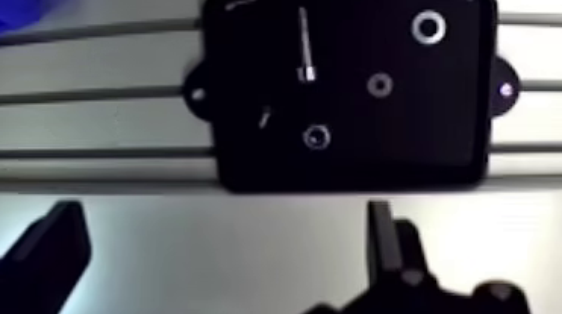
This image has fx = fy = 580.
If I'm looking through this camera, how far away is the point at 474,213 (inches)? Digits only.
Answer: 17.0
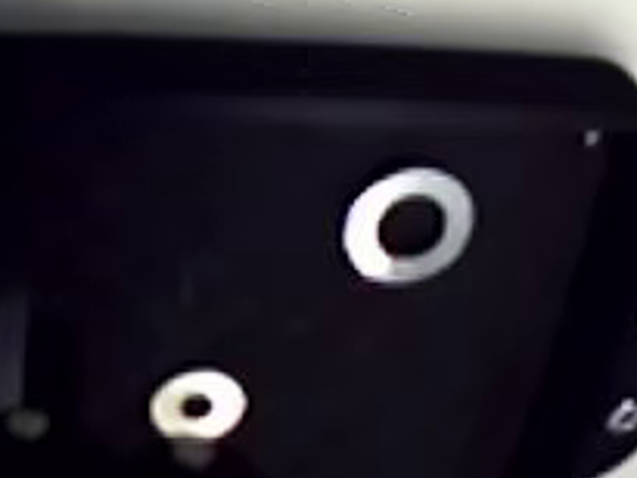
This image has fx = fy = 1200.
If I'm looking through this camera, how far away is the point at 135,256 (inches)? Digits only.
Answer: 8.0
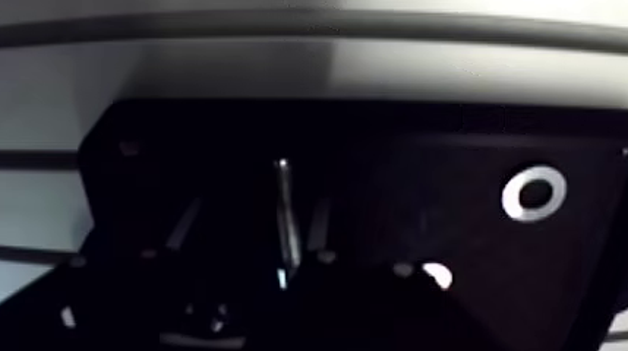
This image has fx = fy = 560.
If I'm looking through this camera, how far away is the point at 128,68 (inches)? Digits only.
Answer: 6.9
